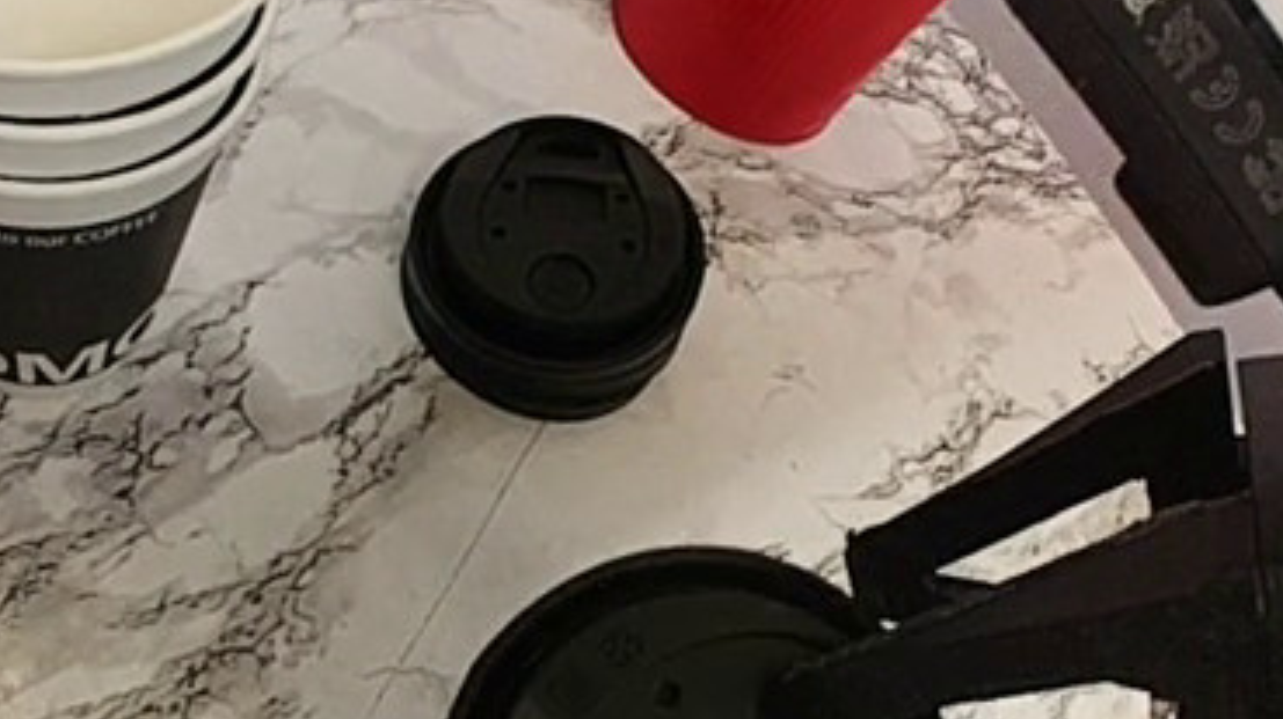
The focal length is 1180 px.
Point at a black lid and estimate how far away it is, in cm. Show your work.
Location: (554, 255)
Endpoints: (446, 161), (655, 370)
Apparent size = sqrt((655 - 446)**2 + (370 - 161)**2) = 296 px
Physical size ~ 8.7 cm
Distance from the camera = focal length * physical size / apparent size = 1180 * 8.7 / 296 = 34.7 cm
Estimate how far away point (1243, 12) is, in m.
0.11
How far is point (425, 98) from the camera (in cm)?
38.0
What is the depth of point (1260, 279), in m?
0.12
